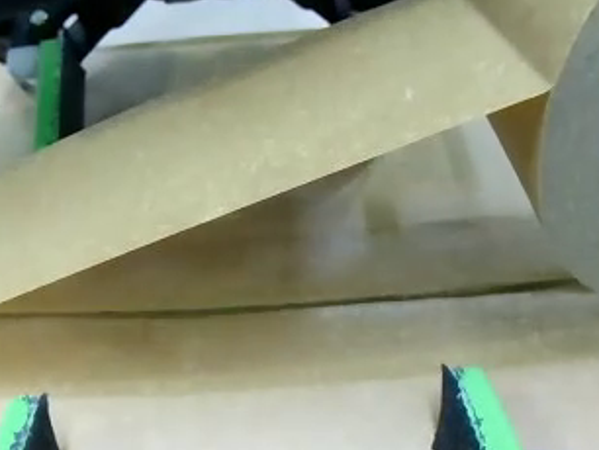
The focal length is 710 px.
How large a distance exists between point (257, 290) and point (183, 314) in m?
0.020

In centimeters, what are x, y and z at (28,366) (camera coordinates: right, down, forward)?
(-6.7, 3.6, 16.6)

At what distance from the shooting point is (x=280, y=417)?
151 millimetres

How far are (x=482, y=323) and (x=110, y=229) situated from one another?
94 millimetres

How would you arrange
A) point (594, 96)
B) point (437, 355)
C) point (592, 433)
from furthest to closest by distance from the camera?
point (437, 355), point (592, 433), point (594, 96)

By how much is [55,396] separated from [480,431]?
0.326ft

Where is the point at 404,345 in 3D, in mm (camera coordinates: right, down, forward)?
(25, 28, 167)

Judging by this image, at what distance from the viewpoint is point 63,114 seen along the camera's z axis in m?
0.212

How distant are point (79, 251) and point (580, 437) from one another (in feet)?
0.364

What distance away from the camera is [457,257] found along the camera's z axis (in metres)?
0.185

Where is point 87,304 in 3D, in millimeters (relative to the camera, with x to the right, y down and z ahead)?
(-55, 21, 180)

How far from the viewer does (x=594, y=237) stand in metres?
0.137

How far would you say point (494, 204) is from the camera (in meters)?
0.201

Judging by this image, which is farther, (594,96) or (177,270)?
(177,270)

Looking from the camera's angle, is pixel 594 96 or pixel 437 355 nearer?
pixel 594 96

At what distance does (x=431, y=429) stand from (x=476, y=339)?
0.035 m

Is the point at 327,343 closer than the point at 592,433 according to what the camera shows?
No

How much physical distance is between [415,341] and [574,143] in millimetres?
67

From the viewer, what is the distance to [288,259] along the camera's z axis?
18.5cm

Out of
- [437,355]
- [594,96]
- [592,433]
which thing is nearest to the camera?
[594,96]

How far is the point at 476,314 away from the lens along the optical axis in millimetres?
175

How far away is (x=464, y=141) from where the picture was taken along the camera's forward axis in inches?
8.66

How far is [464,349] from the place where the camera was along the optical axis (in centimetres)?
16.8
